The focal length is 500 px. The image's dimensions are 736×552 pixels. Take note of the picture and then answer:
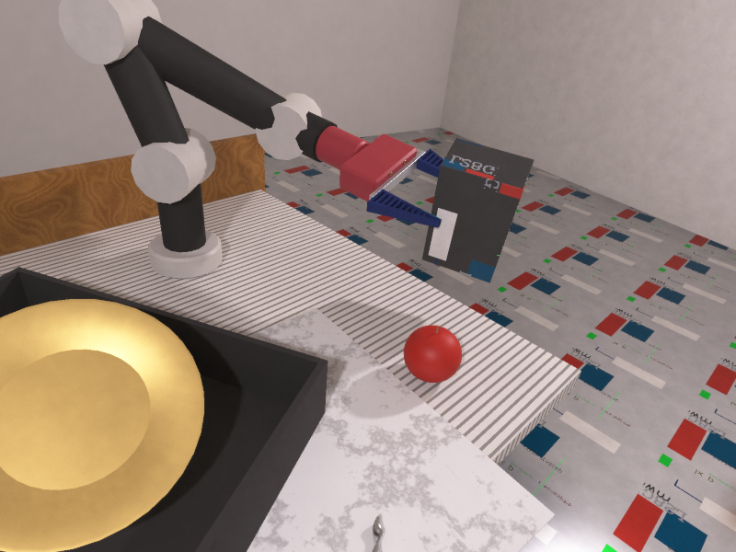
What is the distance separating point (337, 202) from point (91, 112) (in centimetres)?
130.7

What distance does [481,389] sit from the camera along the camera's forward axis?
603 mm

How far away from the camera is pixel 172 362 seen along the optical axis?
455mm

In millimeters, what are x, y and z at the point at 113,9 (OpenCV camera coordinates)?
(-286, -299, 568)

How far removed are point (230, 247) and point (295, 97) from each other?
0.860ft

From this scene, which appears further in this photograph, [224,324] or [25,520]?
[224,324]

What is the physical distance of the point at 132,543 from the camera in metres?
0.411

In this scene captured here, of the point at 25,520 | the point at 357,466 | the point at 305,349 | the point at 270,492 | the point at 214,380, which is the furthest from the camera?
the point at 305,349

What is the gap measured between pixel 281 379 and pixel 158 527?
0.568 feet

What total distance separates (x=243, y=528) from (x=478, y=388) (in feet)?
1.039

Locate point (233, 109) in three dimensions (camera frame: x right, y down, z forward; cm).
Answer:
(-18.8, -23.1, 70.4)

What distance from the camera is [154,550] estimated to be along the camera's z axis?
40.7 centimetres

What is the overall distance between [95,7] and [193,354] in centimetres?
40.7

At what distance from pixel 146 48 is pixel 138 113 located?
3.10 inches

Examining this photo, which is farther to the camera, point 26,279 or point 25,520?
point 26,279

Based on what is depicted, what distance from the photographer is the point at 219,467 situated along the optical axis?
47.7cm

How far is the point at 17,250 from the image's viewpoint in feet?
2.527

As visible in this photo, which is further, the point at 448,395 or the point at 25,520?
the point at 448,395

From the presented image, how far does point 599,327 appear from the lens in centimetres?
184.5

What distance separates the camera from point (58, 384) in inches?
16.55

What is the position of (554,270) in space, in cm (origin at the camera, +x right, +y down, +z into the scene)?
(80.3, -2.2, 217.7)

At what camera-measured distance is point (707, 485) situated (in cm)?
129.5

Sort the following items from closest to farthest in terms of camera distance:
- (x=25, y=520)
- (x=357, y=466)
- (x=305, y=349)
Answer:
(x=25, y=520) < (x=357, y=466) < (x=305, y=349)
